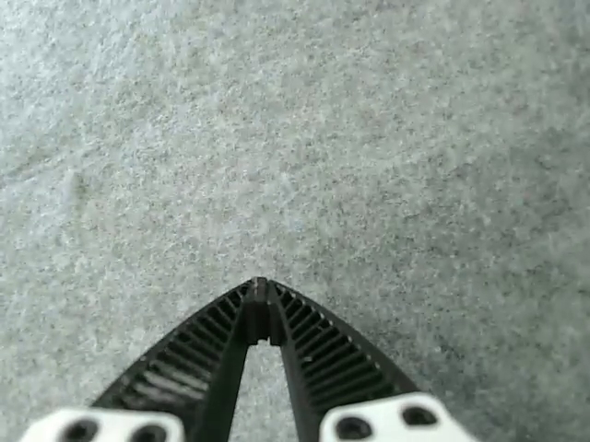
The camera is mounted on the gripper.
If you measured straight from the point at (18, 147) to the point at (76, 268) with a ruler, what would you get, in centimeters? Approximately 7.6 centimeters
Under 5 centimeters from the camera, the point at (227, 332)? No
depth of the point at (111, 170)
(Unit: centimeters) Approximately 18.7 centimeters
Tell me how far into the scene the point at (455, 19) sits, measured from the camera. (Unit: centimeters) Approximately 14.8 centimeters
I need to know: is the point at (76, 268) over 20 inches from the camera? No
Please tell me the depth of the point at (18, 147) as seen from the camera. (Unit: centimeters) Approximately 21.0 centimeters
